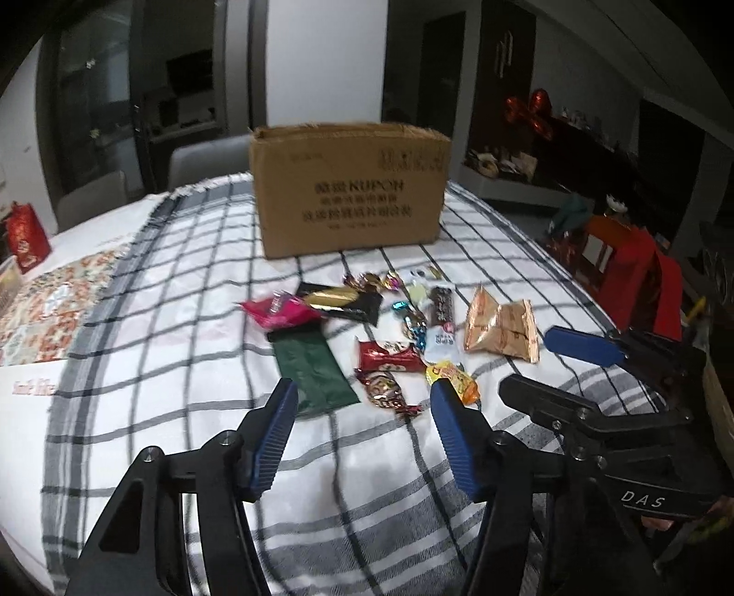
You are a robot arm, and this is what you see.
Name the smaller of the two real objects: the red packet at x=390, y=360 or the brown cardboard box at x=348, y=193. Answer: red packet
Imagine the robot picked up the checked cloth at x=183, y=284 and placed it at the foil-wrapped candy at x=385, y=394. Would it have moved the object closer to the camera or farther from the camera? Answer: closer
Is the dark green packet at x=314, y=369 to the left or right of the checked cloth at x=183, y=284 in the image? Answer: right
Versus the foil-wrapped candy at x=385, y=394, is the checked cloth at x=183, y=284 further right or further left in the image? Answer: left
